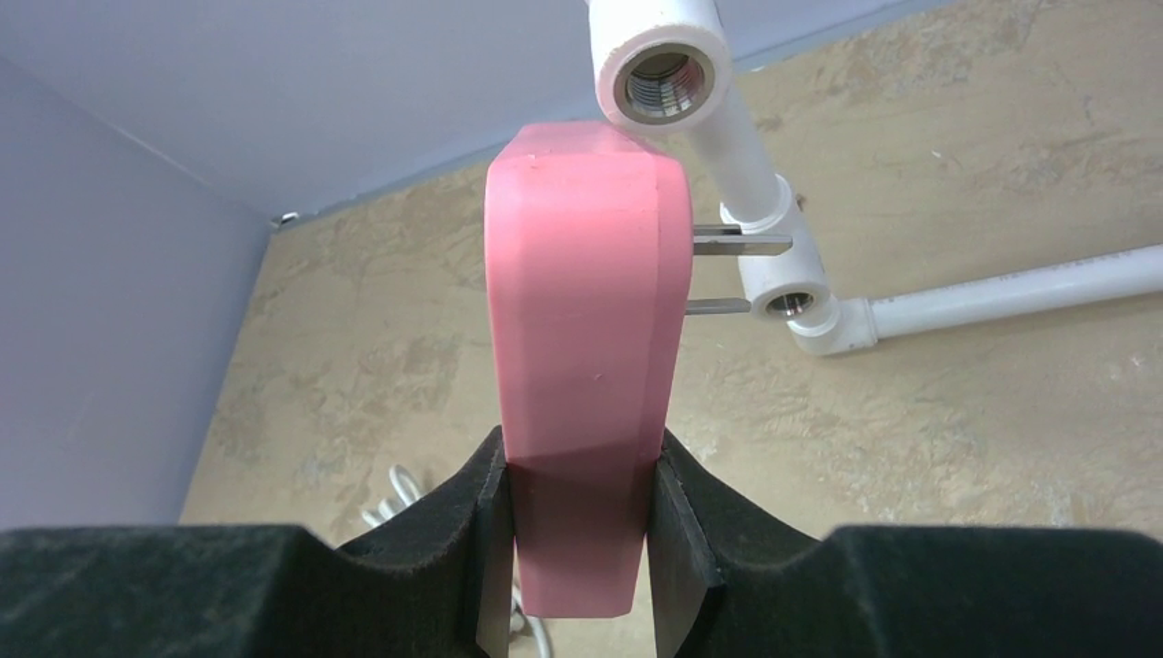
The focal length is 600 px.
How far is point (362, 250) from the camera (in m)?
0.72
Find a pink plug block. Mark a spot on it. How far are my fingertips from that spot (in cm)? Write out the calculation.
Where the fingertips would meet: pixel (585, 442), depth ≈ 14.8 cm
Pink plug block: pixel (587, 195), depth ≈ 8.5 cm
Ahead = object depth - fingertip depth = 8.5 - 14.8 = -6.3 cm
Right of the fingertips ≈ 0.1 cm
Down from the fingertips ≈ -4.6 cm
Straight-line distance = sqrt(ahead^2 + right^2 + down^2) = sqrt((-6.3)^2 + 0.1^2 + (-4.6)^2) = 7.8 cm
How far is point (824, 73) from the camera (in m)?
0.50
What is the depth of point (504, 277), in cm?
8.6
